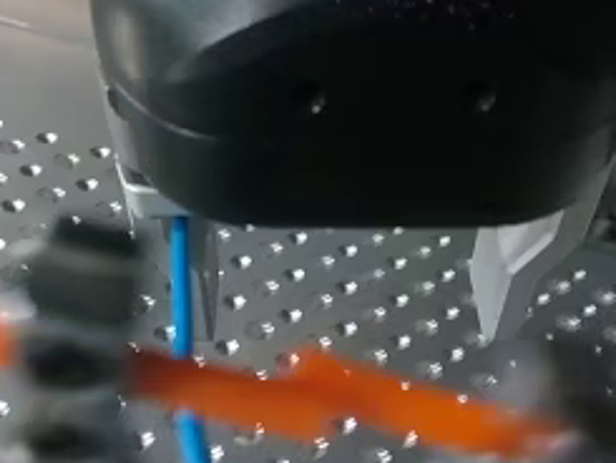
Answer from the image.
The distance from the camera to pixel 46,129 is 295 millimeters.
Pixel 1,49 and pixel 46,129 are 54 millimeters apart.
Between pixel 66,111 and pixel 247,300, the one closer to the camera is pixel 247,300.
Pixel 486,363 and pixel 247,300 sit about 88 millimeters from each other.
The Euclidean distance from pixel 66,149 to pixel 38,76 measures 46 millimeters.
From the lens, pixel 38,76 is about 317 millimeters away.
